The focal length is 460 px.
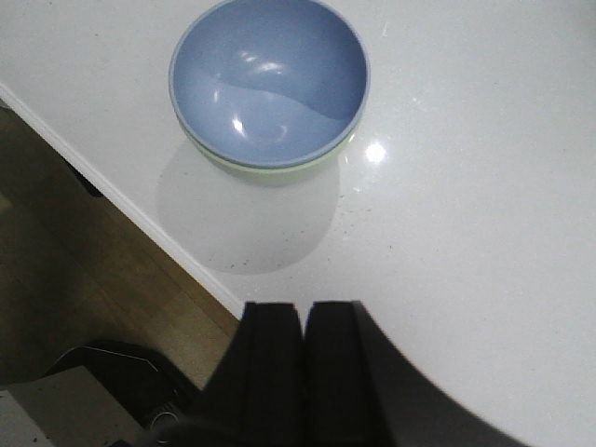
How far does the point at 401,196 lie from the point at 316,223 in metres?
0.070

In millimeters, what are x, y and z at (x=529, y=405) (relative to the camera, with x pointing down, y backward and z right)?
(123, -295, 149)

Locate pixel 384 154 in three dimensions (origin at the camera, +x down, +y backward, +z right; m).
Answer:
(-0.047, -0.370, 0.072)

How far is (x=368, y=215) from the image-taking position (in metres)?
0.347

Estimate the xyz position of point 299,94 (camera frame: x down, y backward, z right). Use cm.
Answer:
(-9.4, -36.4, 0.3)

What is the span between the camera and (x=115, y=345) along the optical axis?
107.7 centimetres

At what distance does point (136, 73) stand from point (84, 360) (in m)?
0.743

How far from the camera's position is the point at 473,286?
326 millimetres

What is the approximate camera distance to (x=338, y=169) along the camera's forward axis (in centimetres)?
36.3

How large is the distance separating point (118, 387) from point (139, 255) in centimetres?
34.8

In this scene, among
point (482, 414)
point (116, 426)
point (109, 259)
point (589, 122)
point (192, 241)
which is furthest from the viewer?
point (109, 259)

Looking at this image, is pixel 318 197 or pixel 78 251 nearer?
pixel 318 197

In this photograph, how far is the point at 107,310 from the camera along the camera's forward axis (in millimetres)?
1112

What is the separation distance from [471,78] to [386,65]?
74 millimetres

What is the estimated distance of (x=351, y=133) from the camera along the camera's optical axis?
30.2cm

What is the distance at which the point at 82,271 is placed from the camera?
115.1 cm

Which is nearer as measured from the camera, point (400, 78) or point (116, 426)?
point (400, 78)

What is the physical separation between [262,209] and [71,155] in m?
0.159

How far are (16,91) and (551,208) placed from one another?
0.442 meters

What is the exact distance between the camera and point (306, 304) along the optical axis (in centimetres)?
31.9

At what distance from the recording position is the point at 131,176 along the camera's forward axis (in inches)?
14.09

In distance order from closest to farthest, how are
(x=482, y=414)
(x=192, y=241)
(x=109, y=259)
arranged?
(x=482, y=414) < (x=192, y=241) < (x=109, y=259)

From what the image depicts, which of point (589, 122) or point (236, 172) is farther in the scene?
point (589, 122)
